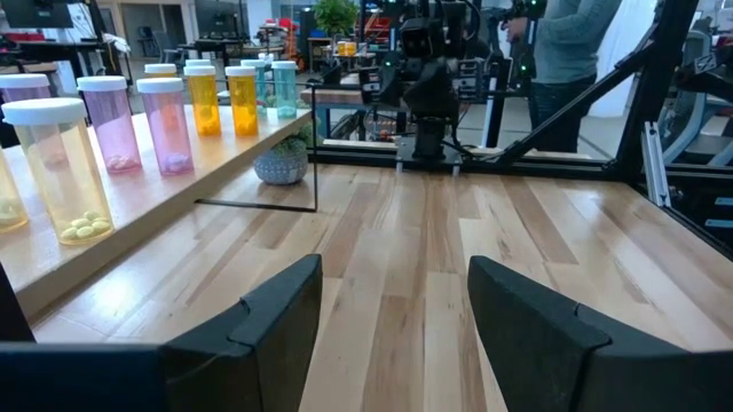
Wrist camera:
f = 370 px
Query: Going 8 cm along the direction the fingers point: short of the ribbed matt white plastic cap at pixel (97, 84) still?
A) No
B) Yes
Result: B
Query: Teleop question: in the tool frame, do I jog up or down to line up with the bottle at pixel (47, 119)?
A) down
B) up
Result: B
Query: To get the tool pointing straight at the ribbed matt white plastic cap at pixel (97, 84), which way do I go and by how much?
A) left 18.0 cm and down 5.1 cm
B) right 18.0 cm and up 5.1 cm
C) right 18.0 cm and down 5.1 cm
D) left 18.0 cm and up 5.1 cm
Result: D
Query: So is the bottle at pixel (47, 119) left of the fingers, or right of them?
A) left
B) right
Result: A
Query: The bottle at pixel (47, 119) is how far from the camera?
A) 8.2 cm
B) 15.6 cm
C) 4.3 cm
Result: B
